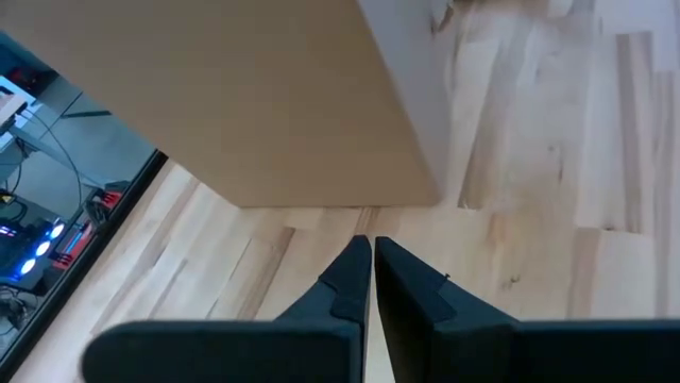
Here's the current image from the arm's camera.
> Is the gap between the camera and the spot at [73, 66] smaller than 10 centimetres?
no
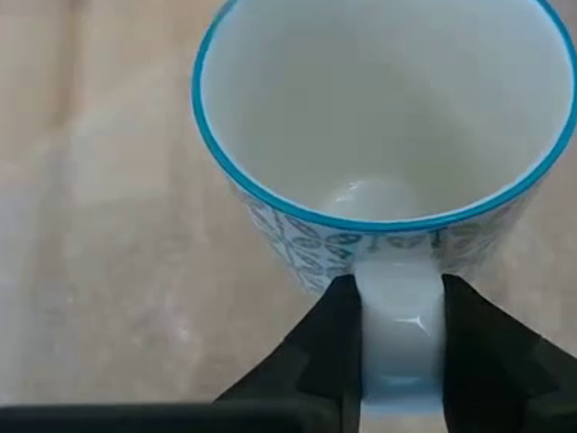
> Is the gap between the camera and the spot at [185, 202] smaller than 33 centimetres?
yes
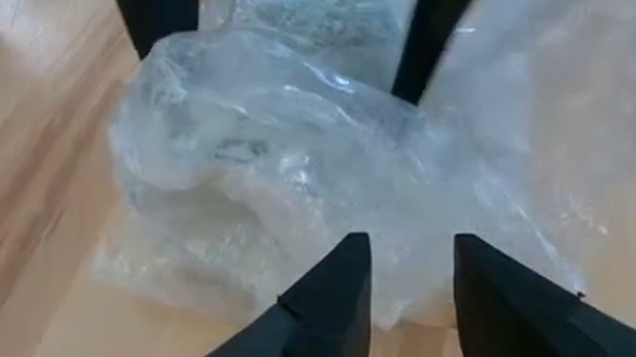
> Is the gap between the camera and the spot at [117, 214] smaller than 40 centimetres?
yes
